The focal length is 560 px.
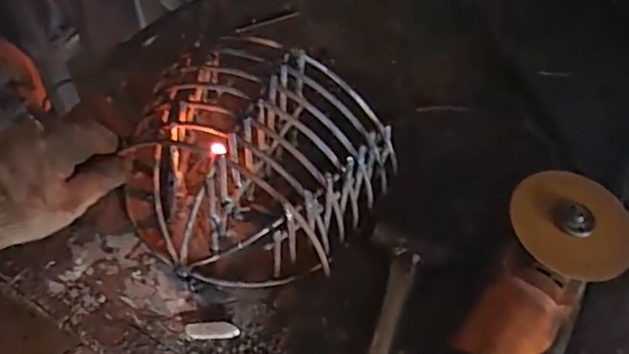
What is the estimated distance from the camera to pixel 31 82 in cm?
119.1

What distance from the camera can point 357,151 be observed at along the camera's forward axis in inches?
17.61

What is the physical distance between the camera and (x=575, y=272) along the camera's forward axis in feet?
1.36

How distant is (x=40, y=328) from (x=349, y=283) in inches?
41.37

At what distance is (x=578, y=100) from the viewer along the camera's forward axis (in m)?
0.63

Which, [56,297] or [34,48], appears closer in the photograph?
[56,297]

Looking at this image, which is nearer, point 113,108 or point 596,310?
point 596,310

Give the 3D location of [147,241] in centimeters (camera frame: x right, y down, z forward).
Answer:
(-14.3, 5.5, 47.9)

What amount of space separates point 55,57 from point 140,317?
103.1 cm

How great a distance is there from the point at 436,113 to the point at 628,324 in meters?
0.27

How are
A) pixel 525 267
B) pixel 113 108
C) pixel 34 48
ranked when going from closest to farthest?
1. pixel 525 267
2. pixel 113 108
3. pixel 34 48

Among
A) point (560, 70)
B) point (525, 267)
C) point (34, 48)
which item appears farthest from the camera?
point (34, 48)

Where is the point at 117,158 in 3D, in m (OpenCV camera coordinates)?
(-0.168, -0.016, 0.475)

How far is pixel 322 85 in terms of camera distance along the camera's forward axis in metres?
0.48

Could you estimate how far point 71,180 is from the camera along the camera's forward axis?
44.8 centimetres

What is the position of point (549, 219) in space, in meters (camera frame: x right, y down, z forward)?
(0.182, 0.033, 0.433)

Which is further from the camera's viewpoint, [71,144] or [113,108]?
[113,108]

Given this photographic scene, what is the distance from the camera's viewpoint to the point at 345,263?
1.587 ft

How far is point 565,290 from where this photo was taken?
0.42 m

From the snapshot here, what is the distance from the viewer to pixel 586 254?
0.42 meters

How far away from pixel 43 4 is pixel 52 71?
0.704 feet

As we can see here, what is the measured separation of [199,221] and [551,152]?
39.1 cm

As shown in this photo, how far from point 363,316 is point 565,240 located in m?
0.17
